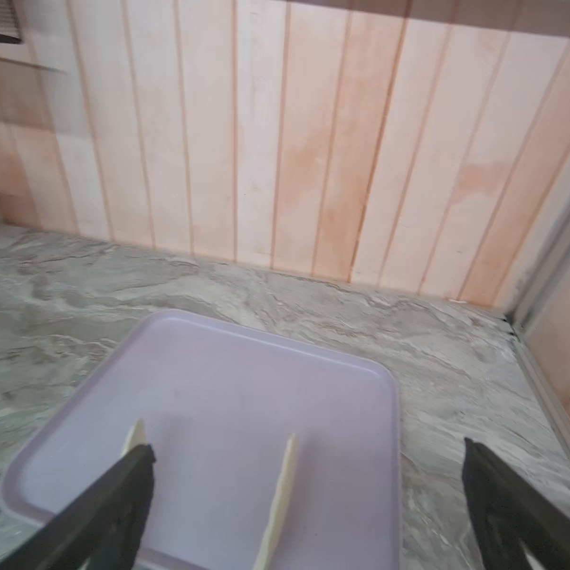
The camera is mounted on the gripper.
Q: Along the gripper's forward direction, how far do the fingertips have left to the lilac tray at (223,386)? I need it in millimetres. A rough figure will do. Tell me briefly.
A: 197 millimetres from the fingertips.
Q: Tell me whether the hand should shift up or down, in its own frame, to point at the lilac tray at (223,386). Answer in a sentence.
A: It's down in the gripper's frame.
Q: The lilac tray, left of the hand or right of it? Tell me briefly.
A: left
